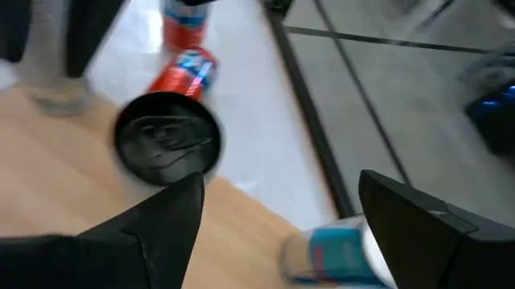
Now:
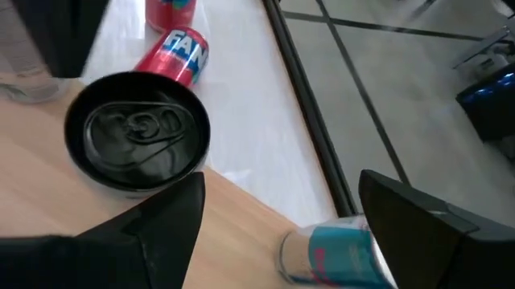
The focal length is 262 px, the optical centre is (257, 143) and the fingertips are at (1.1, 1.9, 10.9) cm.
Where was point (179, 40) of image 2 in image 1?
[191, 59]
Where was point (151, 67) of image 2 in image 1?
[166, 82]
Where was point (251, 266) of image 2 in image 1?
[257, 268]
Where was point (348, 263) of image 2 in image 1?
[343, 260]
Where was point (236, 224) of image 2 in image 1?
[243, 228]
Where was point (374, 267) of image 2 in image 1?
[365, 262]
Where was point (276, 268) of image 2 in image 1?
[280, 270]
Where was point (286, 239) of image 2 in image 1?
[289, 243]
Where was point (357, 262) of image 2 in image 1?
[351, 258]
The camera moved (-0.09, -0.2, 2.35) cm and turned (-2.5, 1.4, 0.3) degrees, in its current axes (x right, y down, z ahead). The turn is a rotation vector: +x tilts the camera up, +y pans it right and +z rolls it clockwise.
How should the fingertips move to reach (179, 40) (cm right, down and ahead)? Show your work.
Same point in image 1: (191, 59)
Lens distortion: small
Without the rotation = (191, 59) rotated by (2.5, -1.4, -0.3) degrees = (183, 46)
Parallax in y = 46 − 40 = 6 px, too small to triangulate
Depth ≈ 30.1 cm
Right of the camera = (x − centre x) × depth / focal length = (179 − 257) × 30.1 / 262 = -9.0 cm
Down from the camera = (y − centre y) × depth / focal length = (40 − 143) × 30.1 / 262 = -11.8 cm
From the fingertips = (right, down, depth) − fingertips = (-9.0, -11.8, 30.1) − (1.1, 1.9, 10.9) = (-10.1, -13.7, 19.2) cm
Between the fingers? no
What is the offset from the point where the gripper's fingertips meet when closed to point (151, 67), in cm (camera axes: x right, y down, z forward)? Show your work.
Same point in image 1: (166, 82)
Lens distortion: small
Without the rotation = (166, 82) rotated by (2.5, -1.4, -0.3) degrees = (157, 70)
Parallax in x = 157 − 151 = 6 px, too small to triangulate
Depth ≈ 27.9 cm
Right of the camera ≈ -11.4 cm
Down from the camera ≈ -8.2 cm
From the fingertips = (right, down, depth) − fingertips = (-11.4, -8.2, 27.9) − (1.1, 1.9, 10.9) = (-12.5, -10.1, 17.0) cm
Between the fingers? no
